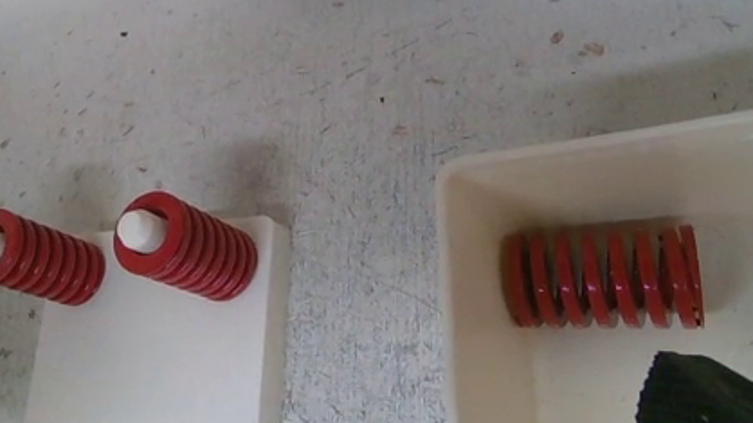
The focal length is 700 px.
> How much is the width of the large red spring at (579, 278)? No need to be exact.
For the large red spring at (579, 278), the width is 0.03 metres.
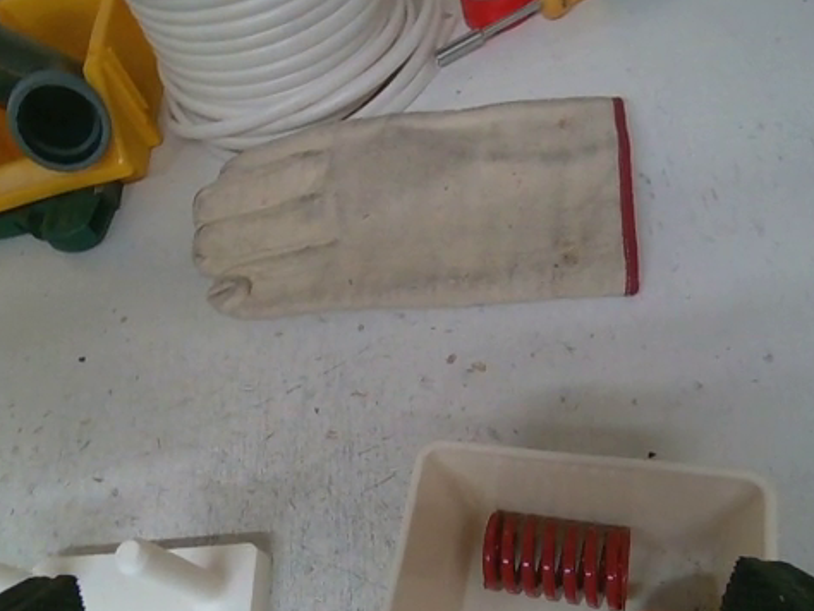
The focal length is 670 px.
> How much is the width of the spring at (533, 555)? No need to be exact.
For the spring at (533, 555), the width is 0.03 metres.
